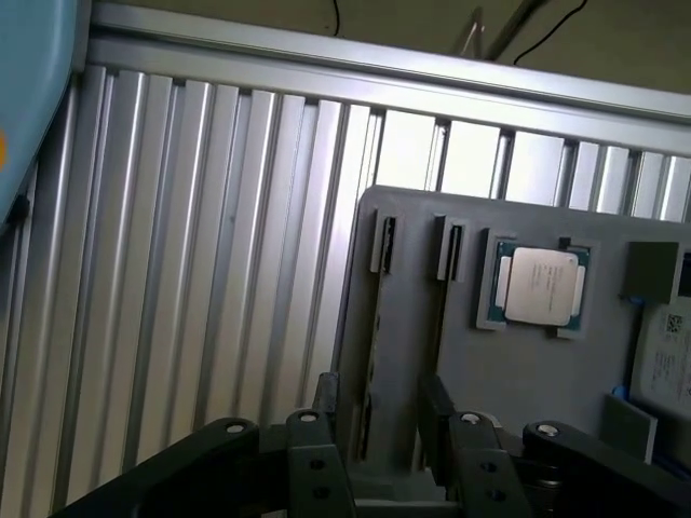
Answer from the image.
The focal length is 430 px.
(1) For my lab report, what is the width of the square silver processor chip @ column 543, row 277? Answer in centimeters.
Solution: 3.8 cm
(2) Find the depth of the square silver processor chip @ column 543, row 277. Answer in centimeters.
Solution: 23.7 cm
